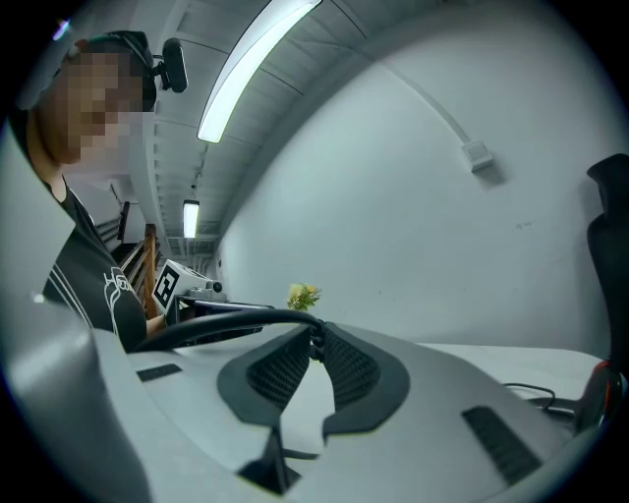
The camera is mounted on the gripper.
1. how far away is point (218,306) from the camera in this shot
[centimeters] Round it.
That's 15 cm.
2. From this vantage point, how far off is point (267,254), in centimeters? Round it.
129 cm.
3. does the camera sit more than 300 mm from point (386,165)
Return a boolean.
True
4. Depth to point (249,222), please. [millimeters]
I'd estimate 1604 mm.
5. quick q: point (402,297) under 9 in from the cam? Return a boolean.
False
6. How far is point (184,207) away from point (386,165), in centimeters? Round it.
Straight line: 225 cm.
